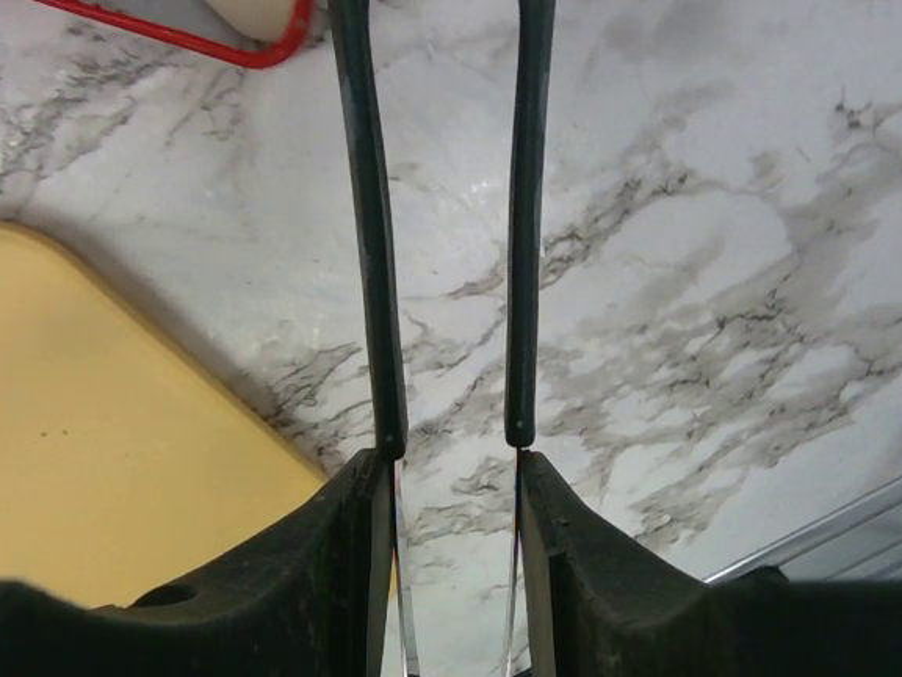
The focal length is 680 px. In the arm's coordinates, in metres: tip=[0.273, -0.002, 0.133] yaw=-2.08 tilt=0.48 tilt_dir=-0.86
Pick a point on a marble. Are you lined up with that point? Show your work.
Marble: at (800, 286)
Where the gripper would land: (409, 301)
Gap right in the image ≈ 0.167 m
Gap up in the image ≈ -0.004 m
Image right, in the arm's axes = (cos(yaw), sin(yaw)) = (cos(-2.08), sin(-2.08)) = (-0.487, -0.873)
Image up, in the arm's axes = (-sin(yaw), cos(yaw)) = (0.873, -0.487)
Move = gap right × image right + gap up × image up = 0.167 × (-0.487, -0.873) + (-0.004) × (0.873, -0.487) = (-0.085, -0.144) m
New position = tip + move = (0.273, -0.002) + (-0.085, -0.144) = (0.188, -0.146) m
Distance to move = √((-0.085)² + (-0.144)²) = 0.167 m
Lined up (within 0.02 m)? 0.167 ≥ 0.02, so no
